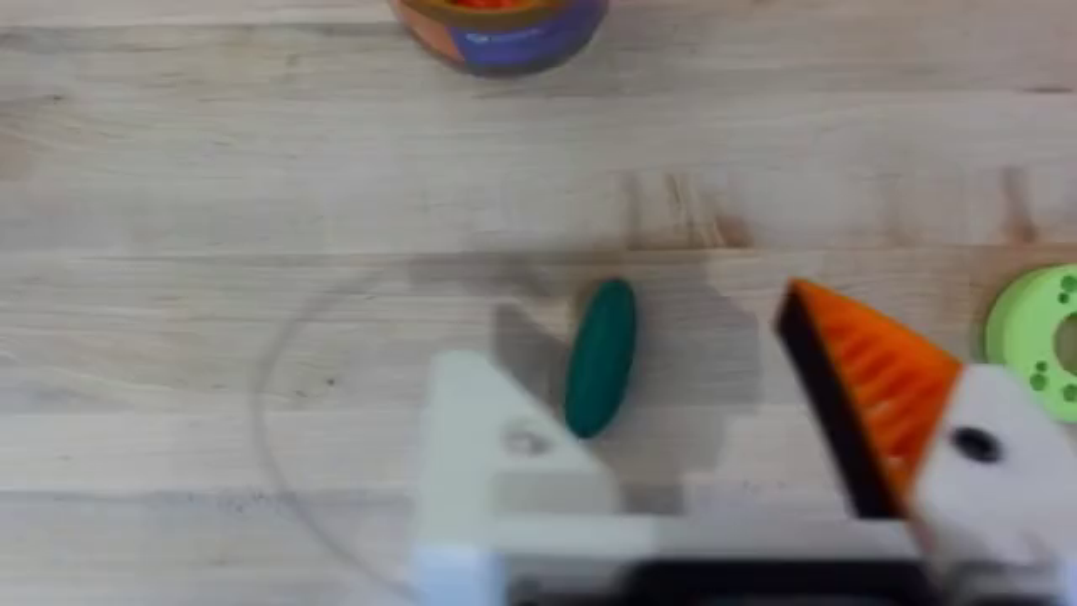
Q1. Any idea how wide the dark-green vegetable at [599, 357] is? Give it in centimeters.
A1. Approximately 3.5 centimeters

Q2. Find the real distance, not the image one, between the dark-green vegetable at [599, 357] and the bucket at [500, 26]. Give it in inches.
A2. Approximately 7.3 inches

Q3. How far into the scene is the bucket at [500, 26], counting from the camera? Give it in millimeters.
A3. Approximately 323 millimeters

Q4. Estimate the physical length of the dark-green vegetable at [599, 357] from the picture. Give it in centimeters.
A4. Approximately 9.5 centimeters

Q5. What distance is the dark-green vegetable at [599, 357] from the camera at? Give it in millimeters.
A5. Approximately 340 millimeters

